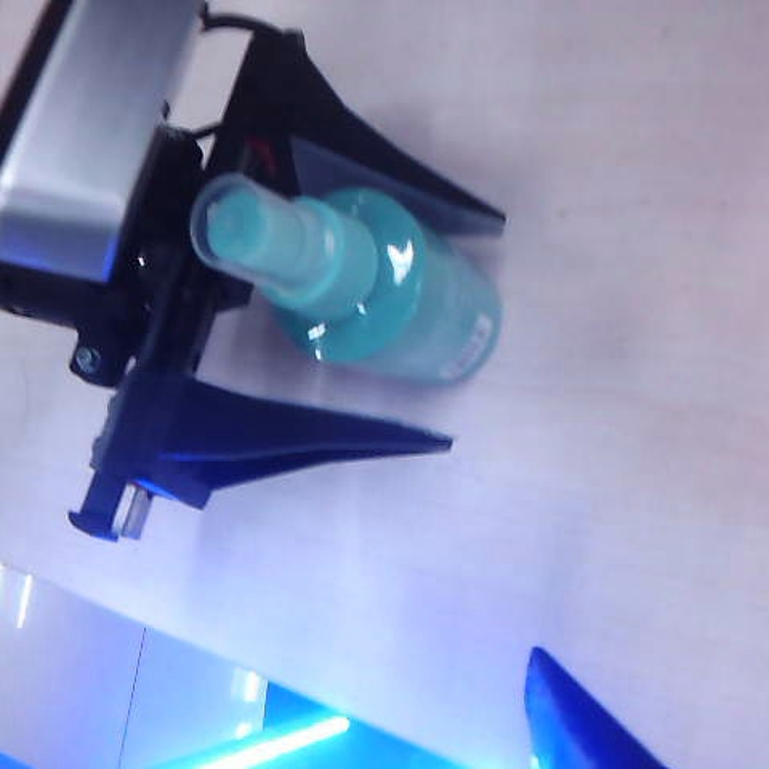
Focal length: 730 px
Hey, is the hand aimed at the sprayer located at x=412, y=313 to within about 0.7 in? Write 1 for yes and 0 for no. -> 0
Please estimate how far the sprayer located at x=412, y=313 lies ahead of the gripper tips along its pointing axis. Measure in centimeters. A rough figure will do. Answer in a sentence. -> In the gripper's forward direction, the gap from the tips to the sprayer located at x=412, y=313 measures 10 cm.
